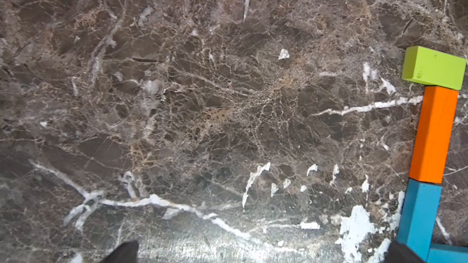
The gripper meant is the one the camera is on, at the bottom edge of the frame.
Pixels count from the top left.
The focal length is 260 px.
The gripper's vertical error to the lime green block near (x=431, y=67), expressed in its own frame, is 0.01 metres up.
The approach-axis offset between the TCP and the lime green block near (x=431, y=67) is 0.18 metres.
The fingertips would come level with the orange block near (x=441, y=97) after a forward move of 0.17 metres.
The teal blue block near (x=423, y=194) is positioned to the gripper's right.
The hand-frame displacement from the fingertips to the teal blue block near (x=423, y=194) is 0.16 metres right, 0.10 metres down and 0.13 metres forward.
